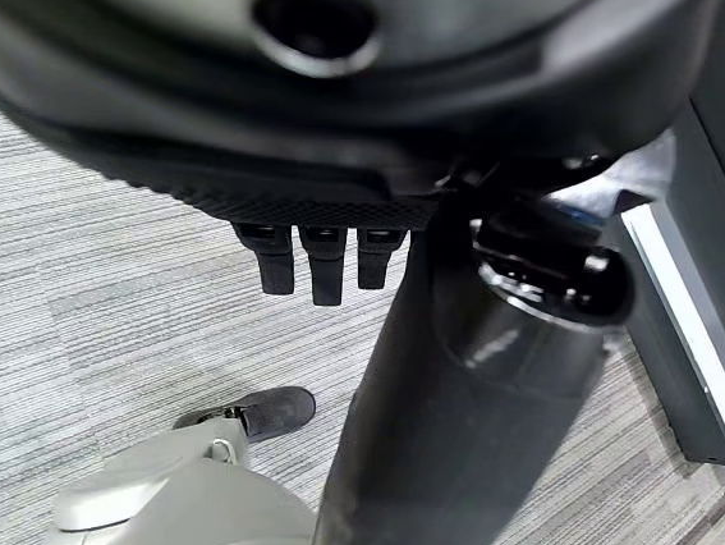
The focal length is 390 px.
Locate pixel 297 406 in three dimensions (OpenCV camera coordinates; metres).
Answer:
(-0.093, 0.191, 0.544)

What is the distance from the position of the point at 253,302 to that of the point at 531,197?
585 mm

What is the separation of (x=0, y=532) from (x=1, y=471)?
77mm

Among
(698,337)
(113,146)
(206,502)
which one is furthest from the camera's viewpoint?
(698,337)

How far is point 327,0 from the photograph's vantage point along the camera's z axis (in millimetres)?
48

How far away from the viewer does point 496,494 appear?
81 mm

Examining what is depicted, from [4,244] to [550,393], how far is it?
72.9cm

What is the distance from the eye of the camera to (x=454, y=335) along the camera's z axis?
2.93 inches

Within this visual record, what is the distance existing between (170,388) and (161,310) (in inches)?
4.56

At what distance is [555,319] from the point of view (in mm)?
65

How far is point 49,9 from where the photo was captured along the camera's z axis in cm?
4.7

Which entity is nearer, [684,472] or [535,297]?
[535,297]

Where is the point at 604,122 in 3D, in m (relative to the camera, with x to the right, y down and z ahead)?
(0.038, -0.023, 0.060)

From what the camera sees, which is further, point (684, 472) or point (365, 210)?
point (684, 472)

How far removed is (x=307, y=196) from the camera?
76 mm

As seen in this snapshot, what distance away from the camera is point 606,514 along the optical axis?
70.3cm

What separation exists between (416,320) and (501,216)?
2.7 centimetres

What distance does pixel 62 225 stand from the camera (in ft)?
1.905

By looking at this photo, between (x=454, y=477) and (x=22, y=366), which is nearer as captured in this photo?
(x=454, y=477)

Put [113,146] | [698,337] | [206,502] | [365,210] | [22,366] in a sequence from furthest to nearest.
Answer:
[698,337] → [22,366] → [206,502] → [365,210] → [113,146]

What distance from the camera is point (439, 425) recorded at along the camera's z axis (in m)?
0.080

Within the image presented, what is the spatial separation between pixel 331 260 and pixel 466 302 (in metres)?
0.105

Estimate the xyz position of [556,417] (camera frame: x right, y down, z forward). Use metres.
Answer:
(0.038, 0.028, 0.073)
